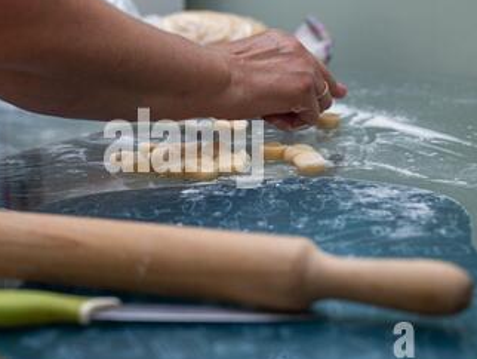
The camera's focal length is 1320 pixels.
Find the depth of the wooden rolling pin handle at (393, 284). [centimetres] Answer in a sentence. The camera is 66.7 centimetres from the wooden rolling pin handle at (393, 284).
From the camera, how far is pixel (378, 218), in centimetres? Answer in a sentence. That's 82.8 centimetres.
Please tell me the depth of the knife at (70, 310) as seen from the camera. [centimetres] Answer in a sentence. I'd estimate 68.7 centimetres.
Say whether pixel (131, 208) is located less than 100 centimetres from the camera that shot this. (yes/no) yes
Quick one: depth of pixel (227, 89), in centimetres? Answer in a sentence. I'd say 92.6 centimetres.
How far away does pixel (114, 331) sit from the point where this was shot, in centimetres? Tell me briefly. Approximately 69.2 centimetres.
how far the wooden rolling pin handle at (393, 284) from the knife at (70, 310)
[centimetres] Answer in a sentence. I'd say 16.7 centimetres.
